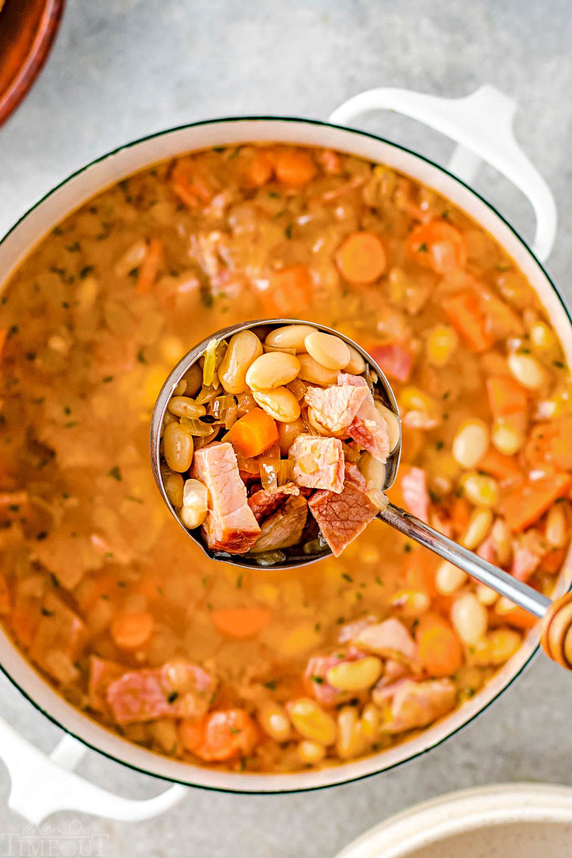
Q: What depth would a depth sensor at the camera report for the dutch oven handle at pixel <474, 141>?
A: 0.461 m
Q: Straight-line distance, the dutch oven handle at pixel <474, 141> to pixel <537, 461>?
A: 0.141 m
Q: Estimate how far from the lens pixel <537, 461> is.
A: 0.472 m
